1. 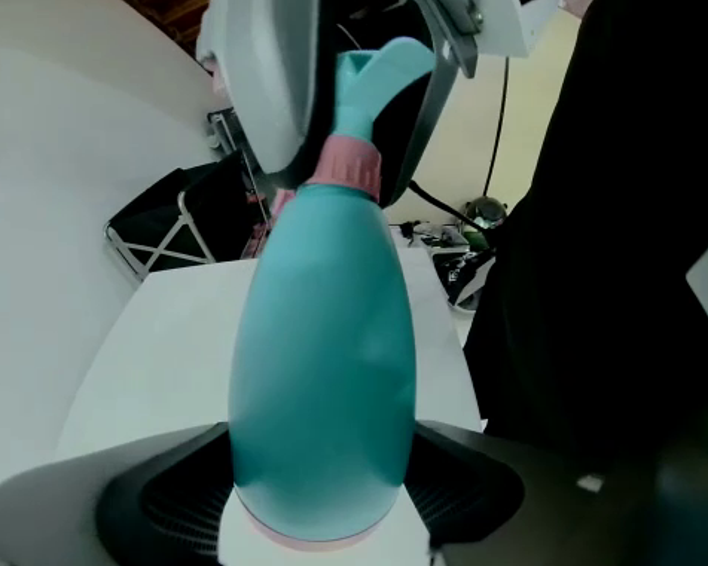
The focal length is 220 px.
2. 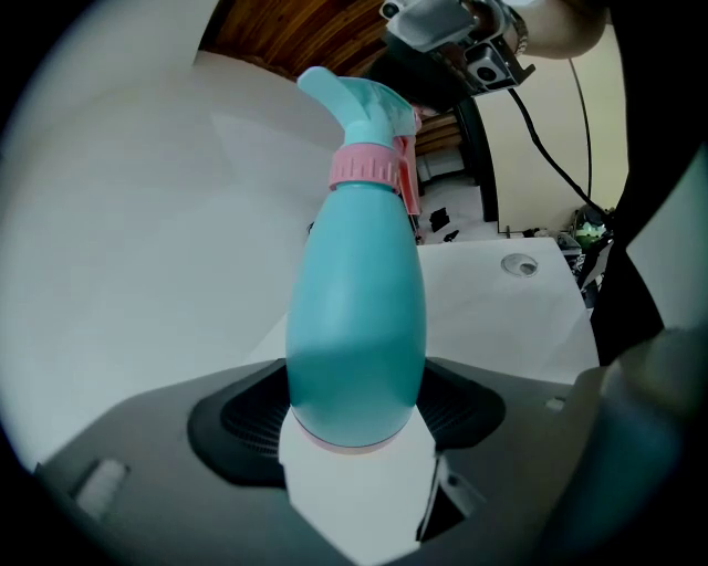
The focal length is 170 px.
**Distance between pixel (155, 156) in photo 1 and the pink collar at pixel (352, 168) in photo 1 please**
roughly 1.73 m

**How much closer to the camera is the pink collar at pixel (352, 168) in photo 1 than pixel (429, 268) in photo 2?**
0.25 m

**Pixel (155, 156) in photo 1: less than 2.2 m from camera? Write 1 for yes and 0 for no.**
1

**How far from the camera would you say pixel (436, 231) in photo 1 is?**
roughly 1.64 m

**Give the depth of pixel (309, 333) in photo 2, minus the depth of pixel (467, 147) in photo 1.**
-1.45 m

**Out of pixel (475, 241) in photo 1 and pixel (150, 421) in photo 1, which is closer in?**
pixel (150, 421) in photo 1

